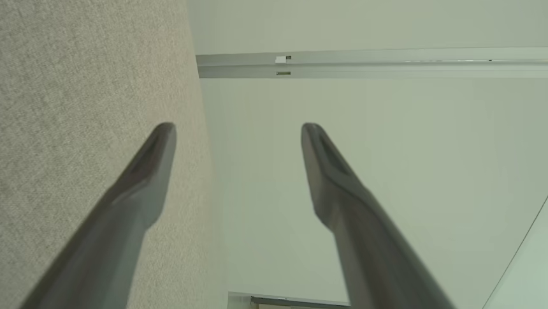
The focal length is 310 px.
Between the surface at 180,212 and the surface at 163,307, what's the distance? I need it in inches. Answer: 3.5 inches
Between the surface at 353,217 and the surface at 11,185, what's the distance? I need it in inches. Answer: 5.7 inches
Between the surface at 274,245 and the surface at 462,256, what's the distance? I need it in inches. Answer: 22.0 inches
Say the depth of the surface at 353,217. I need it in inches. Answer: 3.1 inches
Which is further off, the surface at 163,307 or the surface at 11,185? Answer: the surface at 163,307
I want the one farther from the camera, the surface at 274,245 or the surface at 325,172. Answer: the surface at 274,245
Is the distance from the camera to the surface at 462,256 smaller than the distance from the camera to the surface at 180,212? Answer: no
